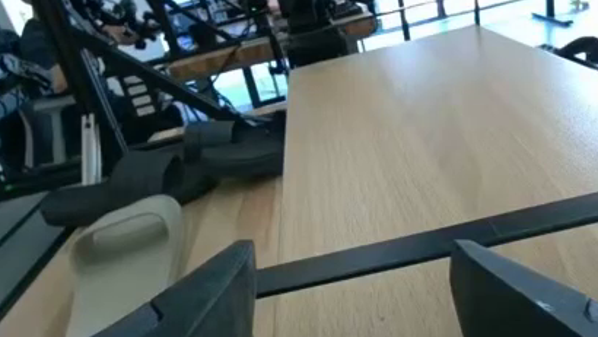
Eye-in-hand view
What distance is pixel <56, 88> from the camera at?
84.6 centimeters

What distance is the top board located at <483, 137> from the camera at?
24.7 centimeters

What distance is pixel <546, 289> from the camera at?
7.9 centimeters

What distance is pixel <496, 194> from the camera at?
19.4 centimeters

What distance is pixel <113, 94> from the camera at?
82.3 centimeters

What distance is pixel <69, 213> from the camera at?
64.2 centimeters

